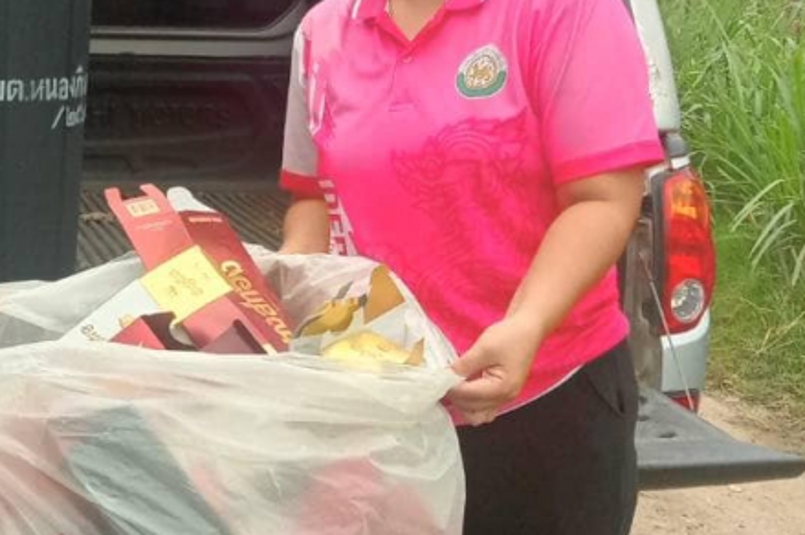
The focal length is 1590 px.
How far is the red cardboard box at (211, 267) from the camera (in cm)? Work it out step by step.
Edge pixels: (120, 332), (293, 333)
Actual span: about 20.1 cm
Span in the image = sqrt((293 - 120)^2 + (333 - 332)^2) = 173 px
Depth = focal length * actual span / span in the image = 1590 * 20.1 / 173 = 184.7 cm
